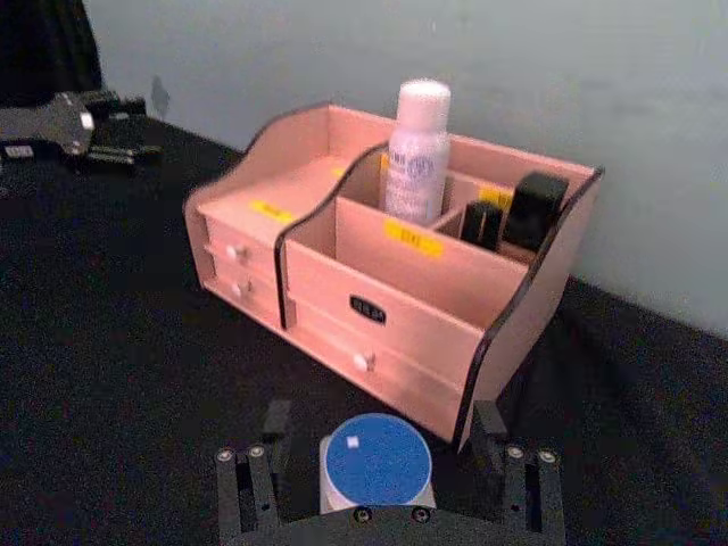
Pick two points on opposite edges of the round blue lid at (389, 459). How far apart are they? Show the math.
Real span ≈ 5.2 cm
Endpoints: (325, 459), (430, 459)
Span in the image = 430 - 325 = 105 px
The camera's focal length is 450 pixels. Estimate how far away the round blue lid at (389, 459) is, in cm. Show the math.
Depth = focal length × real span / span in the image = 450 × 5.2 / 105 = 22.3 cm
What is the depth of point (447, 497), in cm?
26.8
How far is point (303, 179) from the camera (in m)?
0.44
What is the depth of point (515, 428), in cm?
30.6
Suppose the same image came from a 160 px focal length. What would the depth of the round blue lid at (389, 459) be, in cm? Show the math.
Depth = focal length × real span / span in the image = 160 × 5.2 / 105 = 7.9 cm
